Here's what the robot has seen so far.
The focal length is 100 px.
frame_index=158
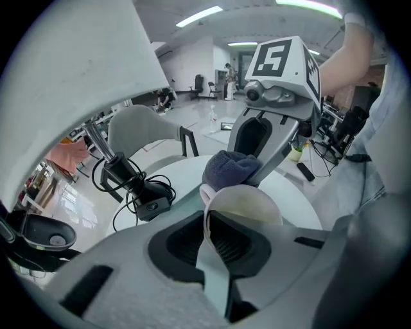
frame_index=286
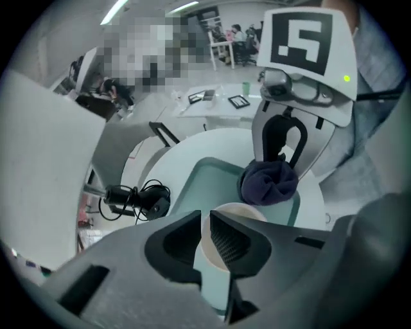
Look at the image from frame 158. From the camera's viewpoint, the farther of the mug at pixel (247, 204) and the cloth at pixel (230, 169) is the mug.
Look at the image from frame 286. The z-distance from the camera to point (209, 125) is 80.7 cm.
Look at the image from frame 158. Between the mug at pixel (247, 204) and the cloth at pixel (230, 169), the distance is 6.6 cm.
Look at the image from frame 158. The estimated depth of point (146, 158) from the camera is 133.7 cm.
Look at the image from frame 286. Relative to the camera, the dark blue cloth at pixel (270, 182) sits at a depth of 8.6 cm.
